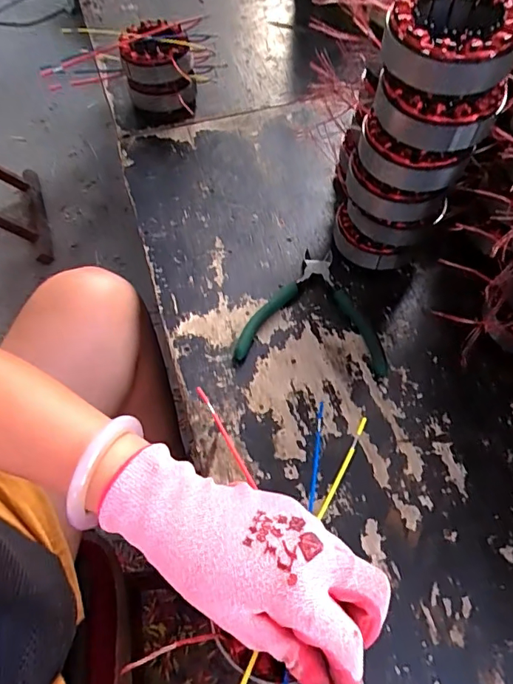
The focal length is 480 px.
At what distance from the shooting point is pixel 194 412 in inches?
15.91

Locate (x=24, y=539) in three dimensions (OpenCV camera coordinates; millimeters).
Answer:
(-200, 170, 413)

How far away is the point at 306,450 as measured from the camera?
389mm

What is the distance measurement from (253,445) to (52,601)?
0.20 metres

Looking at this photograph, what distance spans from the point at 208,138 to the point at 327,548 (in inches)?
20.74

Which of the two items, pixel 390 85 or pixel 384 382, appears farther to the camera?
pixel 384 382

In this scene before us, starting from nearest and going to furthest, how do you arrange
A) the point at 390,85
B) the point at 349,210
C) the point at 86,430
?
the point at 86,430 < the point at 390,85 < the point at 349,210

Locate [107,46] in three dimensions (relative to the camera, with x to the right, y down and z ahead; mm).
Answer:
(-201, -399, 648)

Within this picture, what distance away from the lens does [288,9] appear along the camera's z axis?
0.80 meters

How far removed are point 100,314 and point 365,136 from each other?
0.29 m

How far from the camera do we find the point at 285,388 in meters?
0.42

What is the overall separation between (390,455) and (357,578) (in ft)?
0.51

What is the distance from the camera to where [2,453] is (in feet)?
0.96

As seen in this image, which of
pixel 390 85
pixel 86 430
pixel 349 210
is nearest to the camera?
pixel 86 430

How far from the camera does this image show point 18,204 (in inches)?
54.34

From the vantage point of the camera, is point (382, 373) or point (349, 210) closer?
point (382, 373)

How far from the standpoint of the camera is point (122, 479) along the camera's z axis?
26.2 centimetres

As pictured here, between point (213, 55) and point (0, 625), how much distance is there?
2.137ft

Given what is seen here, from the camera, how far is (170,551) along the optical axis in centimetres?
24.7

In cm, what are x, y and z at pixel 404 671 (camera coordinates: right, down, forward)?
(9.5, 21.1, 30.8)

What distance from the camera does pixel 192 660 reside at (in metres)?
0.78

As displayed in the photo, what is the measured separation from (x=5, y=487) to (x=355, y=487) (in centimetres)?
30.2

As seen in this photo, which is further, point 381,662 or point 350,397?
point 350,397
